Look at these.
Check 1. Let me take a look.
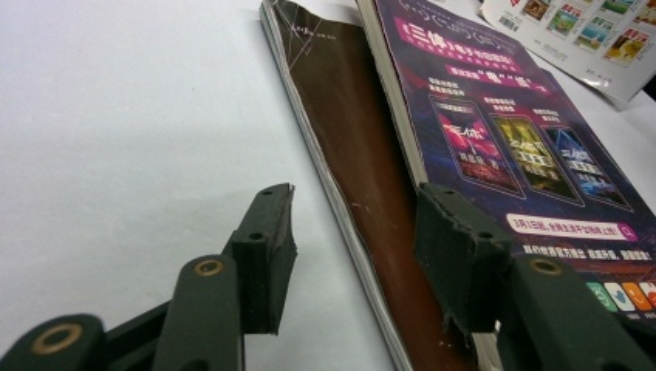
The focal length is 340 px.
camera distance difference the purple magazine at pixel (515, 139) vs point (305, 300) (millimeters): 81
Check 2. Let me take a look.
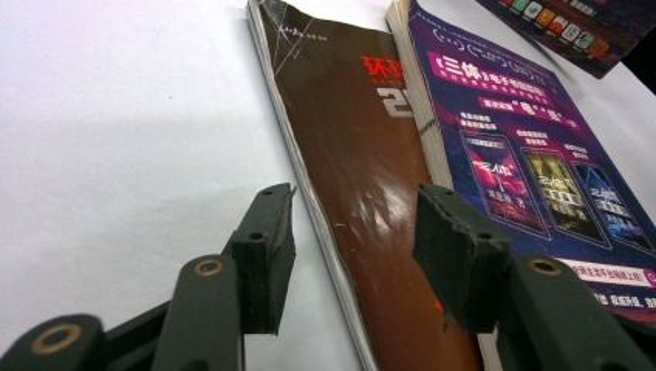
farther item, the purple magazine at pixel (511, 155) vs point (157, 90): purple magazine at pixel (511, 155)
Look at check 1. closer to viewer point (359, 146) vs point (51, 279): point (51, 279)
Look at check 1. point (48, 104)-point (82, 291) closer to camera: point (82, 291)
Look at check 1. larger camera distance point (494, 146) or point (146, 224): point (494, 146)
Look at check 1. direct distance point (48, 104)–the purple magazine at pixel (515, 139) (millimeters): 233
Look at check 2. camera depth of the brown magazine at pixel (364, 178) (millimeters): 160
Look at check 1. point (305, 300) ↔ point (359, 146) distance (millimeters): 83
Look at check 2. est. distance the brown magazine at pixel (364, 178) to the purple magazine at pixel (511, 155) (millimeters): 104
